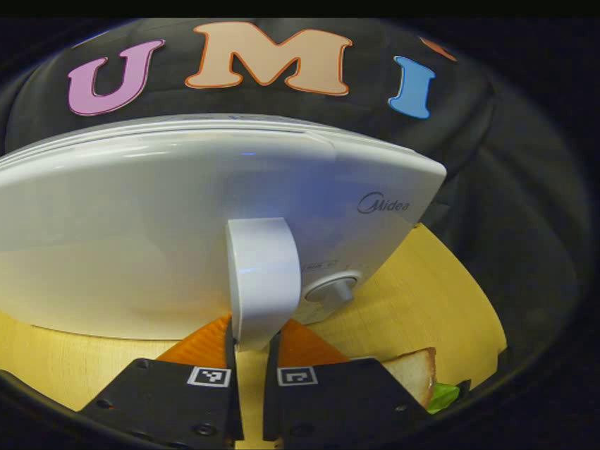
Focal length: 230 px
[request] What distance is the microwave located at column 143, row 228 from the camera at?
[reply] 3.0 inches
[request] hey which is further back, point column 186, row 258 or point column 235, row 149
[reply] point column 186, row 258
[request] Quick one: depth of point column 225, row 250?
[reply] 3.8 inches
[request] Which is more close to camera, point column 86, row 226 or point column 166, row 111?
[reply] point column 86, row 226
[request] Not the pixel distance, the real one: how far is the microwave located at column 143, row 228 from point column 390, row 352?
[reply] 12.3 inches
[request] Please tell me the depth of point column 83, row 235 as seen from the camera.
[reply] 2.6 inches
